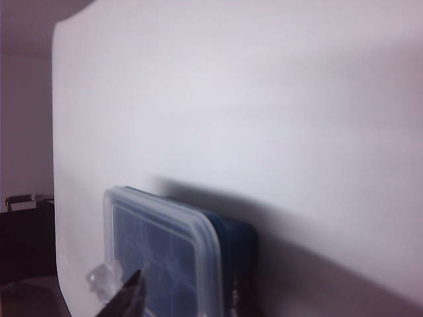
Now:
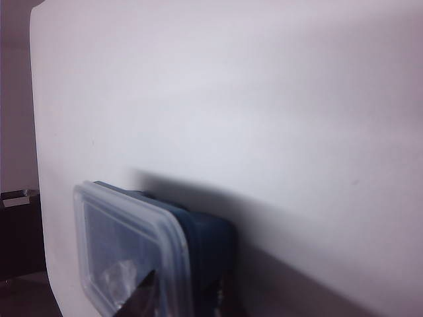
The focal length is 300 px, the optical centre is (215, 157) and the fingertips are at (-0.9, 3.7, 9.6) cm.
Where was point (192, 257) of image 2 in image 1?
[223, 255]
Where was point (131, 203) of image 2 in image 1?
[164, 206]
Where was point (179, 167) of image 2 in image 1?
[202, 175]
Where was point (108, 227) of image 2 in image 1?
[138, 227]
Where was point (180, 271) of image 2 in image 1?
[213, 266]
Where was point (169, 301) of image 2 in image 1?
[202, 295]
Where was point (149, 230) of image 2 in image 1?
[184, 229]
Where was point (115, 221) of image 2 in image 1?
[147, 222]
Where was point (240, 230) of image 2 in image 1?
[261, 233]
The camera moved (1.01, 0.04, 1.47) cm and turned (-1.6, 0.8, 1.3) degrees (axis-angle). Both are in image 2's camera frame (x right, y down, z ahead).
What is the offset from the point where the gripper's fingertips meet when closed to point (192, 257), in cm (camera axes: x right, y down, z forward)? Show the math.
Same point in image 1: (223, 255)
Lens distortion: small
With the camera's turn undone = (223, 255) rotated by (1.6, -0.8, -1.3) degrees = (221, 246)
Parallax in x = 221 - 192 = 29 px
Pixels from centre = 221 - 215 = 6 px
Depth = (focal length · move right - pixels from centre · move ahead) / parallax = (300 · 1.01 - 6 · 1.47) / 29 = (303 - 8.82) / 29 = 294.18 / 29 = 10.1 cm
Right of the camera = (x - centre x) · depth / focal length = (192 - 215) · 10.1 / 300 = -0.8 cm
Down from the camera = (y - centre y) · depth / focal length = (257 - 157) · 10.1 / 300 = 3.4 cm
Offset = (right, down, depth) - fingertips = (-0.8, 3.4, 10.1) - (-0.9, 3.7, 9.6) = (0.1, -0.3, 0.5) cm
Between the fingers? maybe
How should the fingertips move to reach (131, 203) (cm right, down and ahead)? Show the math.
Same point in image 1: (164, 206)
Lens distortion: small
With the camera's turn undone = (164, 206) rotated by (1.6, -0.8, -1.3) degrees = (161, 199)
Parallax in x = 161 - 131 = 30 px
Pixels from centre = 161 - 215 = -54 px
Depth = (focal length · move right - pixels from centre · move ahead) / parallax = (300 · 1.01 - (-54) · 1.47) / 30 = (303 - (-79.38)) / 30 = 382.38 / 30 = 12.7 cm
Right of the camera = (x - centre x) · depth / focal length = (131 - 215) · 12.7 / 300 = -3.6 cm
Down from the camera = (y - centre y) · depth / focal length = (203 - 157) · 12.7 / 300 = 1.9 cm
Offset = (right, down, depth) - fingertips = (-3.6, 1.9, 12.7) - (-0.9, 3.7, 9.6) = (-2.7, -1.8, 3.1) cm
Between the fingers? no
